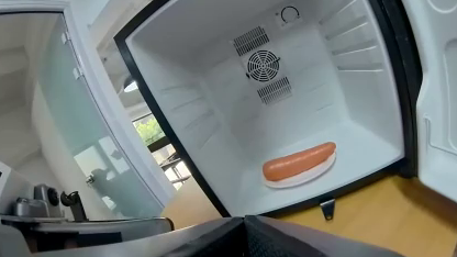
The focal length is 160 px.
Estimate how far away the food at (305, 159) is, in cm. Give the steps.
Physical size ≈ 16.4 cm
Edges: (264, 173), (334, 151)
Size in the image = √((334 - 264)² + (173 - 151)²) = 73 px
Distance from the camera = focal length × physical size / size in the image = 160 × 16.4 / 73 = 35.9 cm
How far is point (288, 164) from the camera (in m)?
0.357
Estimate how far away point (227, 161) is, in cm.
40.2
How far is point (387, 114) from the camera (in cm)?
25.6
